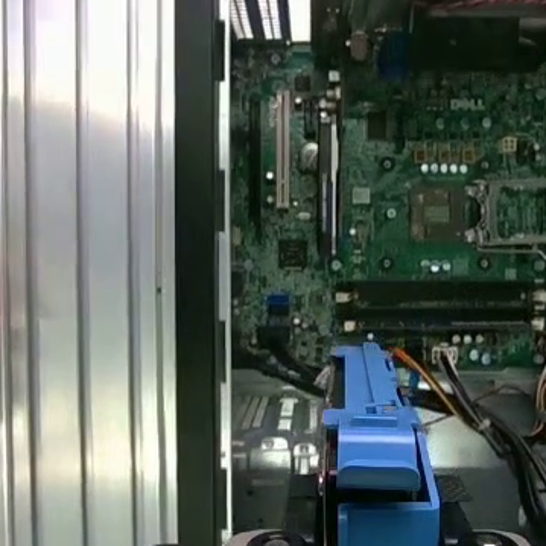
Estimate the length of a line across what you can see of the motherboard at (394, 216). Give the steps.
Physical size ~ 19.9 cm
Endpoints: (391, 343), (398, 80)
Size in pixels = sqrt((398 - 391)**2 + (343 - 80)**2) = 263 px
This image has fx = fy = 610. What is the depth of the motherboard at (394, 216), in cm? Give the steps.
Depth = focal length * physical size / size in pixels = 610 * 19.9 / 263 = 46.2 cm
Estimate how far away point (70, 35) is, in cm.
46.9
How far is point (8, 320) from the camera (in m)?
0.47
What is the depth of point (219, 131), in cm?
30.3
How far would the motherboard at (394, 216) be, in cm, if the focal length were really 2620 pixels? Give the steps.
Depth = focal length * physical size / size in pixels = 2620 * 19.9 / 263 = 198.2 cm
